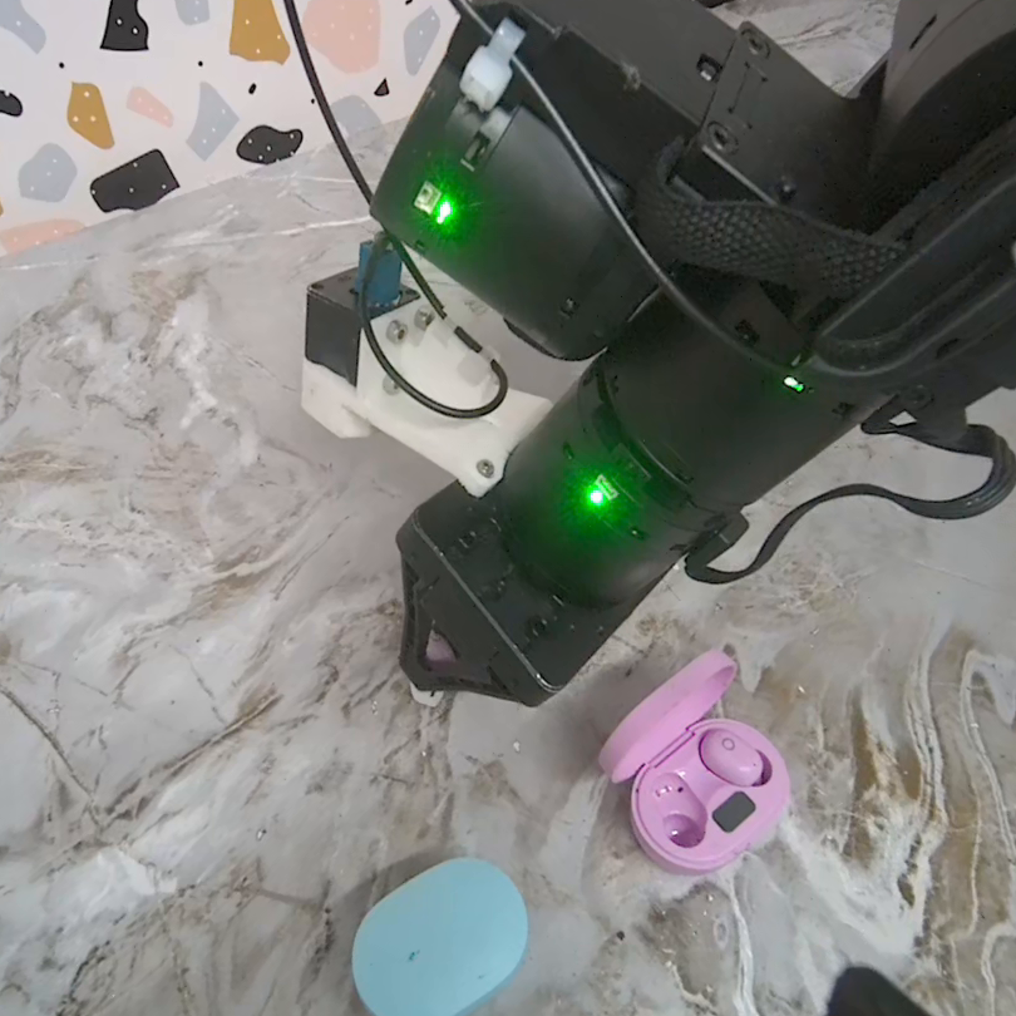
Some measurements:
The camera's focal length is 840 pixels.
> Would pulling the tiny glossy pink earbud near (x=731, y=760) to the left bring it closer to the centre of the photo?
yes
> Which half of the photo would you search to find the tiny glossy pink earbud near (x=731, y=760), right or left?
right
